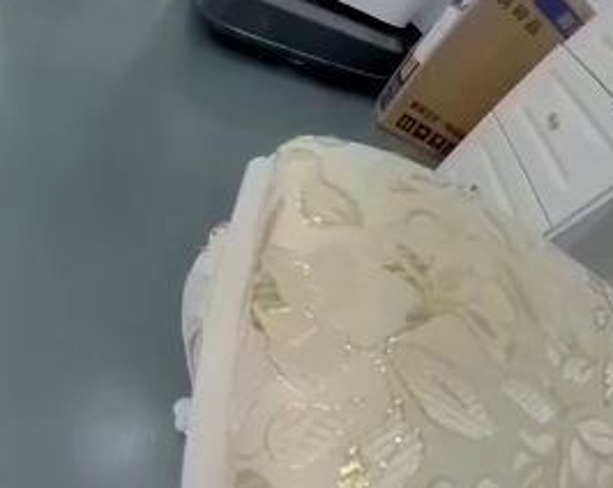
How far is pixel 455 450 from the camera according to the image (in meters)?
0.075

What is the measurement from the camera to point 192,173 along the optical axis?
717mm

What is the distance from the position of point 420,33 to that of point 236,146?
825mm

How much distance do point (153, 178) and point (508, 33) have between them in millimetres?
937

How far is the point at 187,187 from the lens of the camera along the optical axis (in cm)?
69.2

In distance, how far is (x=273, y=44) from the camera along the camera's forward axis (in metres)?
1.005

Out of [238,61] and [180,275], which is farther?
[238,61]

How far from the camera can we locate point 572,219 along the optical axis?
489mm

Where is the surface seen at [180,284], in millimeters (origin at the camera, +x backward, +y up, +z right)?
(-570, -57, -198)

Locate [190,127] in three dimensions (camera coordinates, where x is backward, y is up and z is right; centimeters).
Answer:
(-79.3, 25.0, -25.1)

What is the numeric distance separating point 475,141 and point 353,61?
20.02 inches

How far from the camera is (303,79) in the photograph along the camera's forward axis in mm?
1106

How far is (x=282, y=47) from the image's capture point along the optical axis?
1014 mm

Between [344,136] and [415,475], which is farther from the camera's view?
[344,136]

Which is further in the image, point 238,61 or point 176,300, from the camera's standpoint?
point 238,61

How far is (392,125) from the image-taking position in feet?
3.682

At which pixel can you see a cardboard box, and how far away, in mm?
(480, 56), 911 mm

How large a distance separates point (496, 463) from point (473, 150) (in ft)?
2.781
